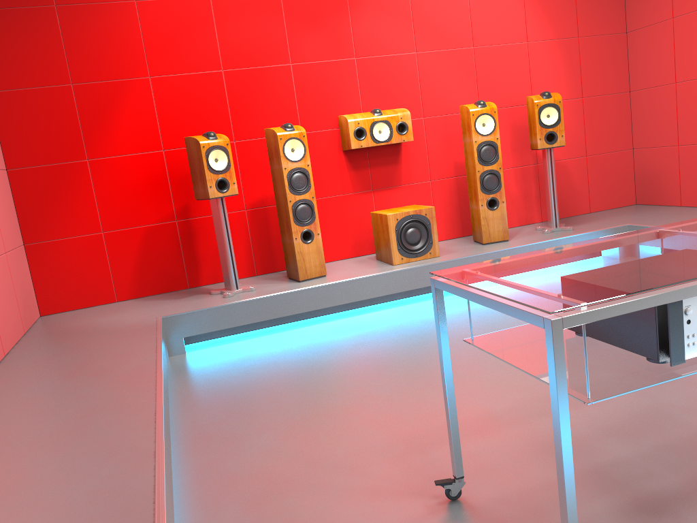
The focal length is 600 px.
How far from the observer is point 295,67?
4.43 m

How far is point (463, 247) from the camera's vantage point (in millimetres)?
4527

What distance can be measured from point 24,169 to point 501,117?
11.8ft

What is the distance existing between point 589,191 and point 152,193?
12.0 ft

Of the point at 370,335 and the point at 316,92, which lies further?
the point at 316,92

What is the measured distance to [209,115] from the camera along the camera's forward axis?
14.1ft

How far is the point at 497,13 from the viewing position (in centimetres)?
485

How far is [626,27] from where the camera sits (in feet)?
17.2

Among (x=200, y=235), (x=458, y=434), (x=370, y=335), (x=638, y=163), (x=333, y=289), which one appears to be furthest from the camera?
(x=638, y=163)

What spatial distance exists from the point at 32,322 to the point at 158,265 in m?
0.88

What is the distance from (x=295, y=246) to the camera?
4.02 meters

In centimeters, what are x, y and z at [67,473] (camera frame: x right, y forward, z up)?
(-81, 175, -61)

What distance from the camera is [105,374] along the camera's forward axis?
2638 millimetres

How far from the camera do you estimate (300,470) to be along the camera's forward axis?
6.84ft

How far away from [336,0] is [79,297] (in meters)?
2.82

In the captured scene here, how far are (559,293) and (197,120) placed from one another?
3.52 m

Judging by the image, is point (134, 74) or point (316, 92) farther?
point (316, 92)

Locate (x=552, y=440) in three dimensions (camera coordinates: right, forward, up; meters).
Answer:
(0.69, 2.05, -0.61)

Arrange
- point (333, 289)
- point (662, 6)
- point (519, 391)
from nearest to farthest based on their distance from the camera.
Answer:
point (519, 391), point (333, 289), point (662, 6)

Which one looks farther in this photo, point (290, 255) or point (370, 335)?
point (290, 255)

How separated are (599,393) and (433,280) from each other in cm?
54

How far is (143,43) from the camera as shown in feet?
13.5

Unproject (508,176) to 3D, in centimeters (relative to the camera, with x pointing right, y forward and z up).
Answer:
(135, 507, 71)
